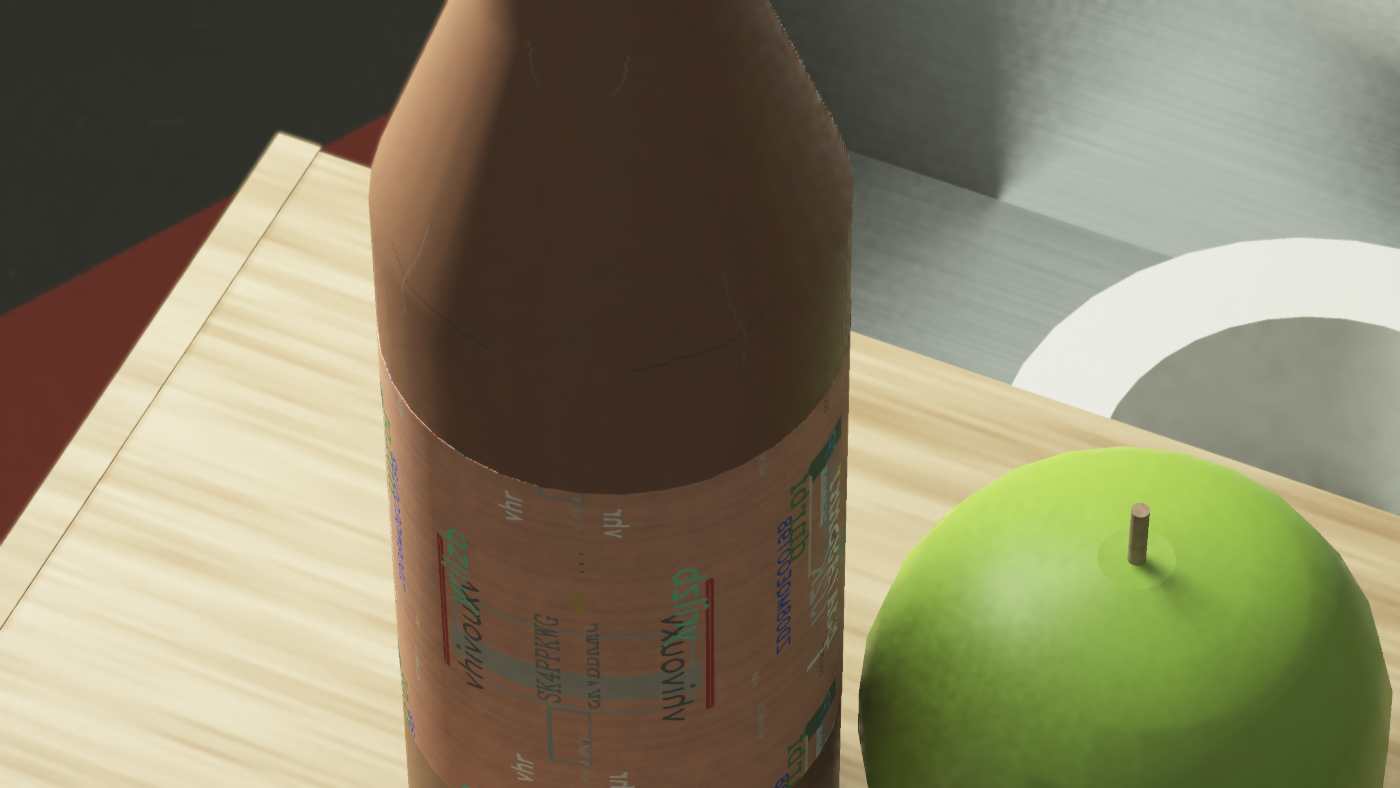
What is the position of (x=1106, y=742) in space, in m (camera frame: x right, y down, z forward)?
(0.053, 0.046, 0.792)

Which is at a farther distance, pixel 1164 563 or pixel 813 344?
pixel 1164 563

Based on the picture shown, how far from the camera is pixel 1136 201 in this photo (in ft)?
3.58

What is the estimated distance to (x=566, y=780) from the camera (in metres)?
0.79

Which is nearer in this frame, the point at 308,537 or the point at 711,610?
the point at 711,610

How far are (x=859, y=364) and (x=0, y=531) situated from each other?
0.71 meters

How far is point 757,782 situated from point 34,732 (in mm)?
122

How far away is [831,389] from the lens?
2.489 ft

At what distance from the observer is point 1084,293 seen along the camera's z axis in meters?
1.09

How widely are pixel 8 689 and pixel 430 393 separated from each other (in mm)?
148

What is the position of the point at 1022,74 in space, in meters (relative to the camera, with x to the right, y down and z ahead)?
(0.058, -0.057, 1.080)

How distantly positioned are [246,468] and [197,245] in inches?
29.80

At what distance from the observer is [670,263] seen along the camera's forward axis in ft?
2.37

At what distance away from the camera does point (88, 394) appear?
1.62m

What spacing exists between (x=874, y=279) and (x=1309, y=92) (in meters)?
0.09

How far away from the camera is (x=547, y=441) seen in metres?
0.74

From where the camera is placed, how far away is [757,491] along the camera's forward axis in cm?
75.6

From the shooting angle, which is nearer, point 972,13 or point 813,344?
point 813,344

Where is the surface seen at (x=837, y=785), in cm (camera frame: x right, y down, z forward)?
(1.9, 5.4, 83.4)

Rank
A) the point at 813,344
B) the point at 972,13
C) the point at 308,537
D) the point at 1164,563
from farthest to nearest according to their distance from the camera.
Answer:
the point at 972,13 > the point at 308,537 > the point at 1164,563 > the point at 813,344

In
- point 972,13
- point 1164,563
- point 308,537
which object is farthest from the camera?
point 972,13

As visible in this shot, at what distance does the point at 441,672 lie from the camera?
31.17 inches

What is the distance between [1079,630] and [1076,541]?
0.01m
